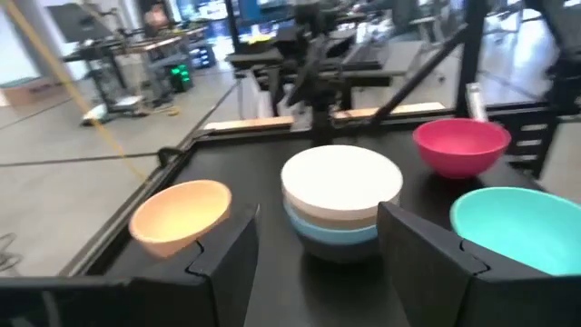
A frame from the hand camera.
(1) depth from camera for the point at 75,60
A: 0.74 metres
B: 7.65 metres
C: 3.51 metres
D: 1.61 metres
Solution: C
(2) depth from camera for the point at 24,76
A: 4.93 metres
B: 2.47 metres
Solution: A
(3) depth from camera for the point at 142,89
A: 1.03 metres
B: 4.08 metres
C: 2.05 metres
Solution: B
